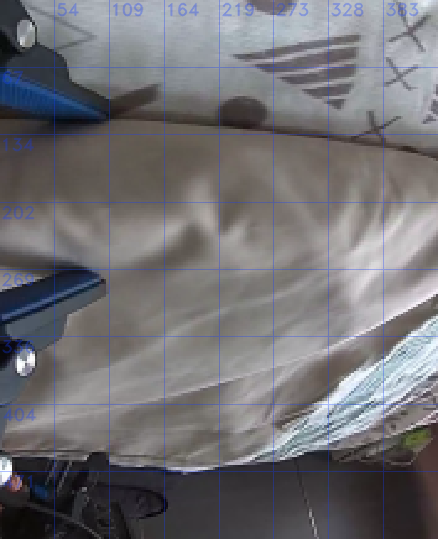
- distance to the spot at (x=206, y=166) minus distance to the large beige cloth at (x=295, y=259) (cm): -2.3
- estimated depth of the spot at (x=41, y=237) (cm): 10.1
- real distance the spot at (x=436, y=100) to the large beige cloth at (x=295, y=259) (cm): 8.7
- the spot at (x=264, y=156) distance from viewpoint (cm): 11.6
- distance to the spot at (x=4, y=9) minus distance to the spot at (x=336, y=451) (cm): -147.3
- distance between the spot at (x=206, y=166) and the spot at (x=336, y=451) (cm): 173.7
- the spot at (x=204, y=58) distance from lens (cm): 10.1
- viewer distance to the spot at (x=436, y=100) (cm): 12.6
